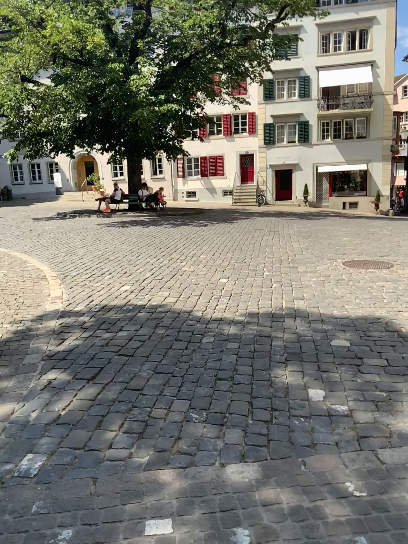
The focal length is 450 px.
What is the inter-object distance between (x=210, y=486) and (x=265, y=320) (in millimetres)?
2602

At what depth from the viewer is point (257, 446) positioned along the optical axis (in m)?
2.56

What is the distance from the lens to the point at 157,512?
2031mm

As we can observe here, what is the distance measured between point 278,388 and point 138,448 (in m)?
1.14

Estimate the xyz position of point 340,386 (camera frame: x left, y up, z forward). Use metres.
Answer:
(-0.97, -0.83, 3.25)

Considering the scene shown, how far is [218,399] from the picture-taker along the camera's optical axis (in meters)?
3.10

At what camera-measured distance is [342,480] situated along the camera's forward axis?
87.9 inches

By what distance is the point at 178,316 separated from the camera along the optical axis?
4895mm

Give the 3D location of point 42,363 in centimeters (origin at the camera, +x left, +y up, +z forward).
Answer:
(136, -78, 381)

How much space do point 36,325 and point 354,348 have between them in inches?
126

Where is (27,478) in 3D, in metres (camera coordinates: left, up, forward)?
(0.91, -1.07, 2.33)

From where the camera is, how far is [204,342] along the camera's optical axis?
416 centimetres

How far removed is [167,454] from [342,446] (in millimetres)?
973

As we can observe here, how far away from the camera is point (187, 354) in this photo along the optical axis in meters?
3.87

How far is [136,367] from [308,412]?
1416mm

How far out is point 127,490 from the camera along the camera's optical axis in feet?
7.19

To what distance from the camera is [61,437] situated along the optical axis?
269cm
